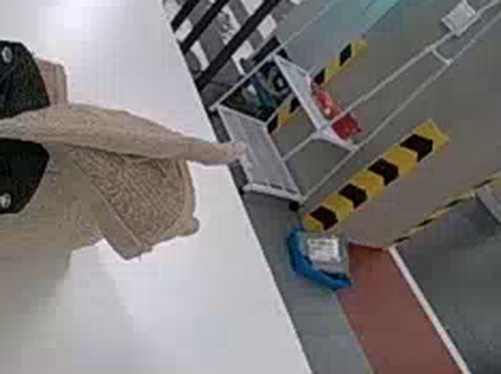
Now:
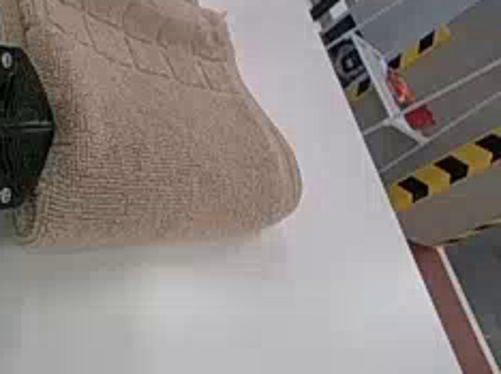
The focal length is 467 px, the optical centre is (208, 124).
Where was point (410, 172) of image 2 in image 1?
[347, 179]
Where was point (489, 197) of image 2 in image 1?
[424, 193]
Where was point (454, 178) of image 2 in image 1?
[387, 180]
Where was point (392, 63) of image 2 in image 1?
[317, 78]
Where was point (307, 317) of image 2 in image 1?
[128, 352]
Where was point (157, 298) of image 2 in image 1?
out of view
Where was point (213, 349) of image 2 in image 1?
out of view
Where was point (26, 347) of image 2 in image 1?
out of view
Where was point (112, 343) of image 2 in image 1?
out of view
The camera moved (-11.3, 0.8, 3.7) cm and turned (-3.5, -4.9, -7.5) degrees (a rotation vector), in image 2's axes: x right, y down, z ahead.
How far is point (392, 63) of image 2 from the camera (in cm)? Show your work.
In image 1: (317, 78)
Lens distortion: small
Corrected for the turn = (317, 78) rotated by (3.5, 4.9, 7.5) degrees = (368, 65)
Parallax in x = 368 - 392 = -24 px
Pixels from centre = 368 - 208 = 160 px
Depth = (focal length * move right - pixels from centre * move ahead) / parallax = (467 * (-11.3) - 160 * 3.7) / (-24) = (-5277.1 - 592) / (-24) = -5869.1 / (-24) = 244.5 cm
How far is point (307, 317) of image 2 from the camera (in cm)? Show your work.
In image 1: (128, 352)
Lens distortion: small
Corrected for the turn = (128, 352) rotated by (3.5, 4.9, 7.5) degrees = (144, 306)
Parallax in x = 144 - 307 = -163 px
Pixels from centre = 144 - 208 = -64 px
Depth = (focal length * move right - pixels from centre * move ahead) / parallax = (467 * (-11.3) - (-64) * 3.7) / (-163) = (-5277.1 - (-236.8)) / (-163) = -5040.3 / (-163) = 30.9 cm
